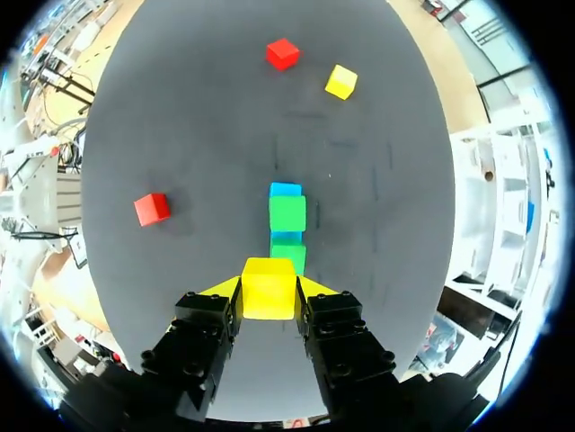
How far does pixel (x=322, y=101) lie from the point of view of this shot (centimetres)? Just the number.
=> 20.9
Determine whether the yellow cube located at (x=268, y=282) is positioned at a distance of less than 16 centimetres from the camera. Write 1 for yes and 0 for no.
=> 1
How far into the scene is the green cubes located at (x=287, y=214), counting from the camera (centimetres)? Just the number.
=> 15.7
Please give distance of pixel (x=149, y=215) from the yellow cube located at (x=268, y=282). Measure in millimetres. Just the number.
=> 160
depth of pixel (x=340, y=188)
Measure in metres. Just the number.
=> 0.218
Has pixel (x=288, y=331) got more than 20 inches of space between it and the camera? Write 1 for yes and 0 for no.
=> 0
